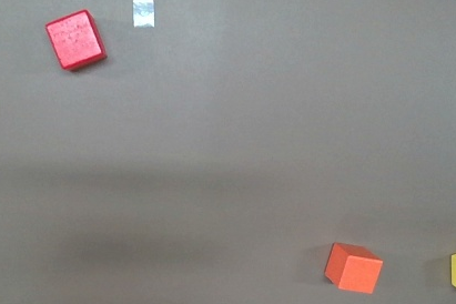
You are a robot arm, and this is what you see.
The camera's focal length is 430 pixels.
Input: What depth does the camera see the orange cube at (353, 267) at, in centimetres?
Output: The orange cube at (353, 267) sits about 56.1 centimetres away.
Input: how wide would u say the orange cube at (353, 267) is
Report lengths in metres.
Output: 0.065 metres
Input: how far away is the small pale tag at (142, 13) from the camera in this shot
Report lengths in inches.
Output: Somewhere near 19.8 inches.
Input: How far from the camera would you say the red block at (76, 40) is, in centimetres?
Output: That's 46.2 centimetres.
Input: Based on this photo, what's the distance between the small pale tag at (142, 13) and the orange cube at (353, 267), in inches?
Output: approx 16.3 inches
